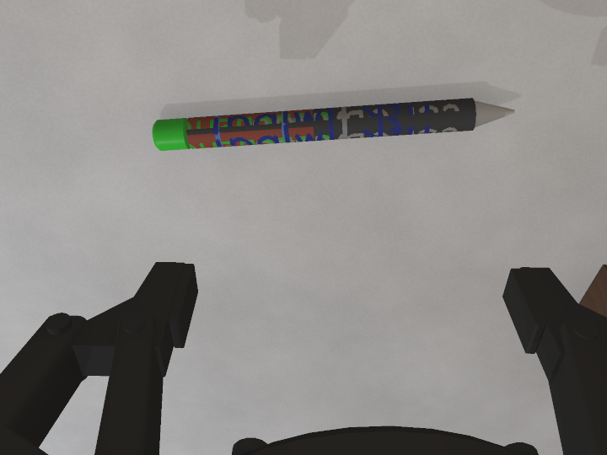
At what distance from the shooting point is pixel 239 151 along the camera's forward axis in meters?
0.176

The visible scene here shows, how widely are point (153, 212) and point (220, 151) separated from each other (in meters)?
0.036

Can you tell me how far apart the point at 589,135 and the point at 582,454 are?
11.2 centimetres

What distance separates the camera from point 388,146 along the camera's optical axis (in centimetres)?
17.3

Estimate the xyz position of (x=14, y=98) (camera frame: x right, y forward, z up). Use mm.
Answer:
(-89, 167, 40)

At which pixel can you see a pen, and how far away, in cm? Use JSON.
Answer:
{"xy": [324, 124], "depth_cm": 15.9}

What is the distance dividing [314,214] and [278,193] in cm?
1.5

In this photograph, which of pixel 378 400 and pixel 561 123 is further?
pixel 378 400

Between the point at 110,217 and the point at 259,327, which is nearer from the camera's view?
the point at 110,217

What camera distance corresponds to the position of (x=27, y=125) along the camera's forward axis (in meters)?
0.172

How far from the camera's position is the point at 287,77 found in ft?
0.526

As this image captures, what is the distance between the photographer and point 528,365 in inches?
9.22

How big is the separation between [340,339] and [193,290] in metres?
0.116

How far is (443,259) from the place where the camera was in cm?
20.0

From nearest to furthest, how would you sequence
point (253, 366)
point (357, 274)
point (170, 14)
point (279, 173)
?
point (170, 14)
point (279, 173)
point (357, 274)
point (253, 366)

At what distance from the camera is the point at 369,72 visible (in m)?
0.159

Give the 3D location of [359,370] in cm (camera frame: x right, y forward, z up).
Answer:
(2.5, 23.9, -6.3)

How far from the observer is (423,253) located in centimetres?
19.9
